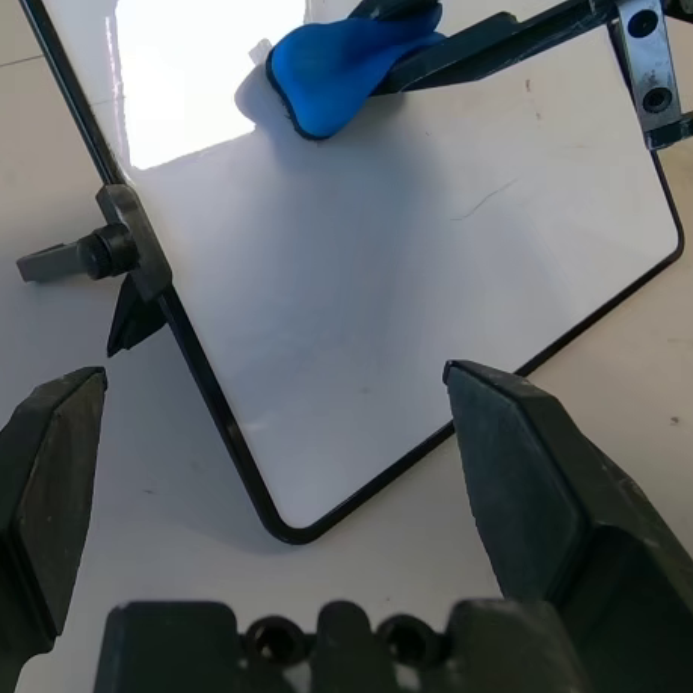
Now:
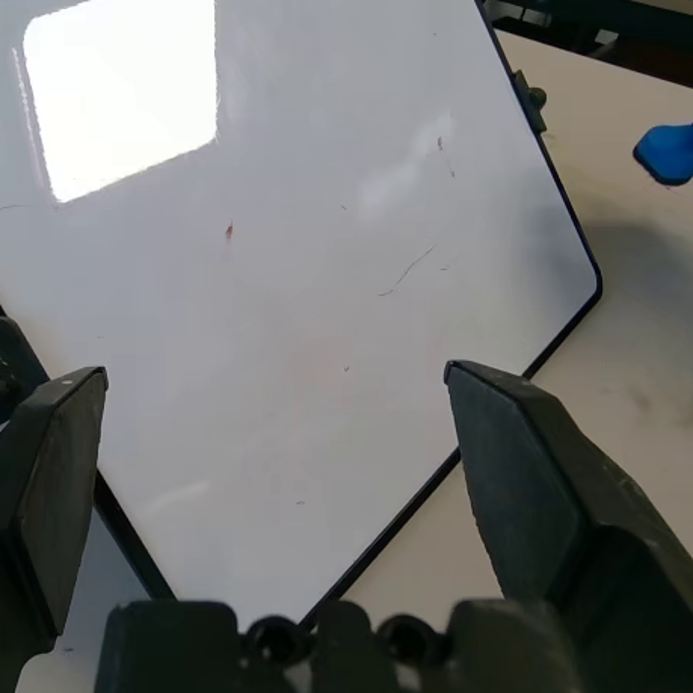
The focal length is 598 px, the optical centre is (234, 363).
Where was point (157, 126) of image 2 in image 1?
[263, 39]
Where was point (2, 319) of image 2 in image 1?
[123, 186]
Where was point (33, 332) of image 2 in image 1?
[147, 204]
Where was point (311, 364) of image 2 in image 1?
[383, 271]
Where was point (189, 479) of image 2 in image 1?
[266, 352]
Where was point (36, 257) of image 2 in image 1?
[154, 141]
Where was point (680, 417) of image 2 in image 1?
out of view
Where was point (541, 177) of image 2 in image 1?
[629, 128]
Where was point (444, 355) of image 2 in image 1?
[510, 284]
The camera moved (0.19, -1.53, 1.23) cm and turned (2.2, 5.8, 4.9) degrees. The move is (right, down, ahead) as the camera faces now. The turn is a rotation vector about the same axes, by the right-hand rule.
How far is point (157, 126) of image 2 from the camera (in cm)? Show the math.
Match in image 1: (263, 39)
Lens distortion: small
Corrected for the turn = (263, 39) rotated by (-2.2, -5.8, -4.9) degrees = (176, 69)
Parallax in y = 69 - 126 = -57 px
Pixels from centre = 69 - 363 = -294 px
Depth = (focal length × move down - pixels from centre × move ahead) / parallax = (598 × (-1.53) - (-294) × 1.23) / (-57) = (-914.94 - (-361.62)) / (-57) = -553.32 / (-57) = 9.7 cm
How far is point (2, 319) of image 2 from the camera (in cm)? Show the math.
Match in image 1: (123, 186)
Lens distortion: small
Corrected for the turn = (123, 186) rotated by (-2.2, -5.8, -4.9) degrees = (46, 219)
Parallax in y = 219 - 319 = -100 px
Pixels from centre = 219 - 363 = -144 px
Depth = (focal length × move down - pixels from centre × move ahead) / parallax = (598 × (-1.53) - (-144) × 1.23) / (-100) = (-914.94 - (-177.12)) / (-100) = -737.82 / (-100) = 7.4 cm
